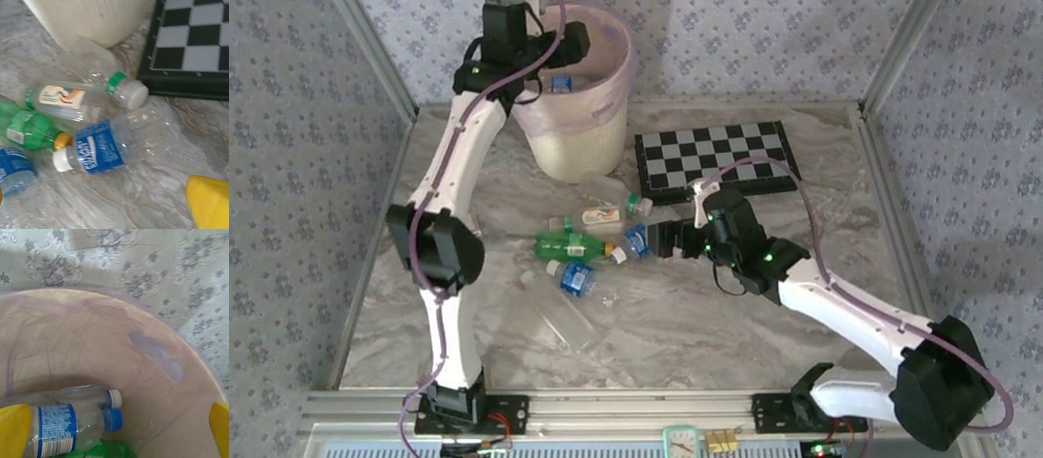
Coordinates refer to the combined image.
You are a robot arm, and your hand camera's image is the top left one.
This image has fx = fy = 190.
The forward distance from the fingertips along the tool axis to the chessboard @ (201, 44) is 0.198 metres.
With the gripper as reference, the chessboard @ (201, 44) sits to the right.
